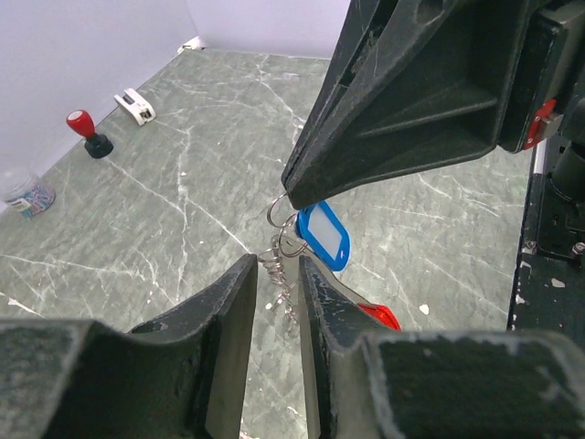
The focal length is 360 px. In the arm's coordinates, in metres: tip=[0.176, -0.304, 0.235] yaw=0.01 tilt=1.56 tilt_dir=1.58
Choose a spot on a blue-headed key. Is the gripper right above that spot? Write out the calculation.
Blue-headed key: pixel (324, 236)
Going straight down, the gripper lands at: (338, 398)
Offset right in the image ≈ 0.012 m, after correcting for the viewing angle (in raw pixels, the point is left of the landing spot)
Offset up in the image ≈ 0.020 m
Image right, in the arm's axes = (cos(yaw), sin(yaw)) = (cos(0.01), sin(0.01)) = (1.000, 0.010)
Image up, in the arm's axes = (-sin(yaw), cos(yaw)) = (-0.010, 1.000)
Move = offset right × image right + offset up × image up = 0.012 × (1.000, 0.010) + 0.020 × (-0.010, 1.000) = (0.012, 0.020) m
Target = tip + move = (0.176, -0.304) + (0.012, 0.020) = (0.188, -0.284) m
Distance to move = √(0.012² + 0.020²) = 0.023 m
Lined up (within 0.02 m)? 0.023 ≥ 0.02, so no
